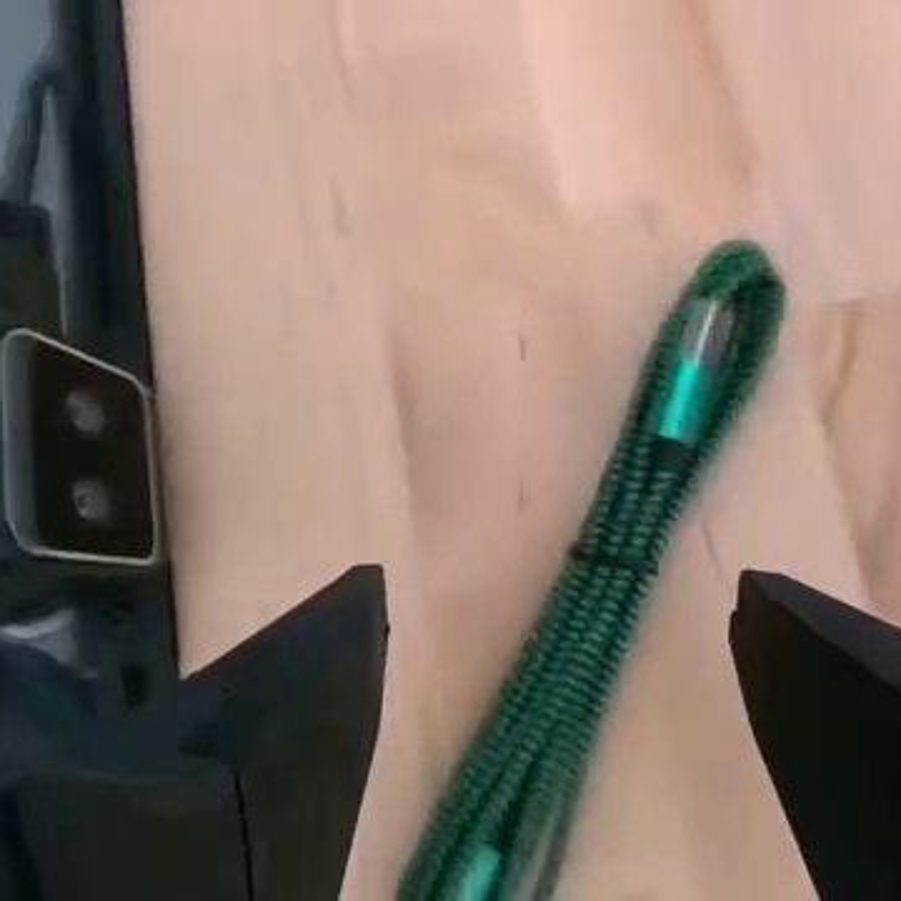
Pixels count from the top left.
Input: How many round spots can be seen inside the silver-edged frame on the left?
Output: There are two round spots inside the frame.
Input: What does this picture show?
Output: A folded bundle of green braided cord with shiny teal parts lies on a pale wooden surface, with dark gripper fingers on either side and black equipment at the left.
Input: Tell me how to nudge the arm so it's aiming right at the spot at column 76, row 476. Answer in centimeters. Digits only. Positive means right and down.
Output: (-8.4, -0.2)
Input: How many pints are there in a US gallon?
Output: There are eight pints in a US gallon.
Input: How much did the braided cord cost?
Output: The photo can't tell
